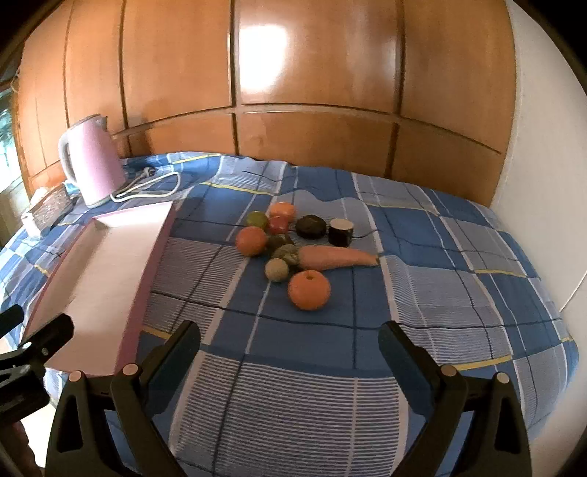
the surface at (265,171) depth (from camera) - 45.1 centimetres
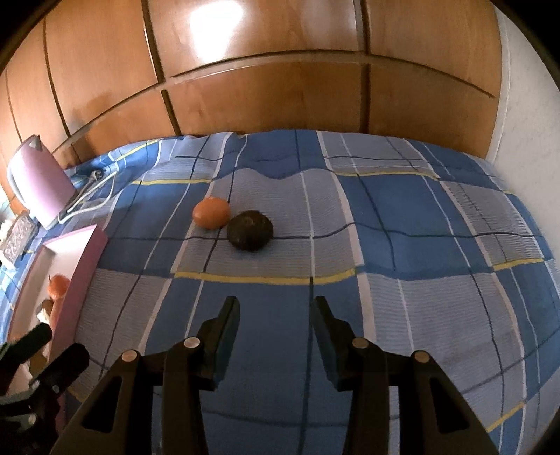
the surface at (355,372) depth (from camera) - 6.3 centimetres
